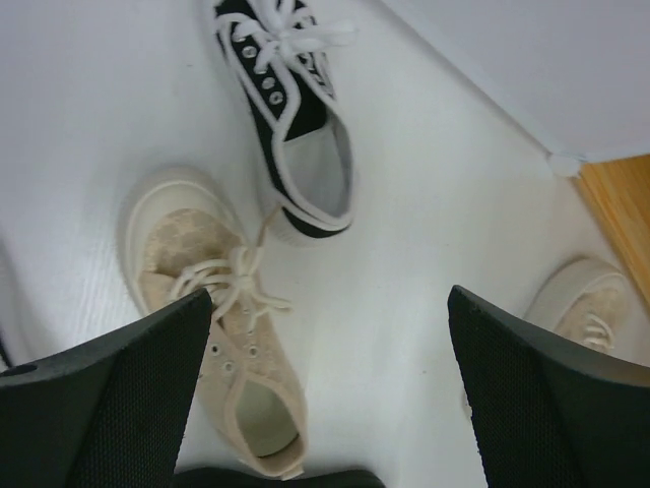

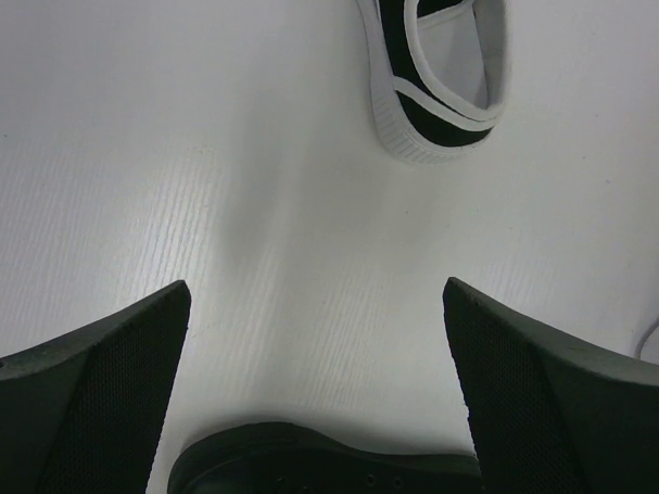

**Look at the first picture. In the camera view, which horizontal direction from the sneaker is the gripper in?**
left

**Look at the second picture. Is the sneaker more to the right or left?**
right

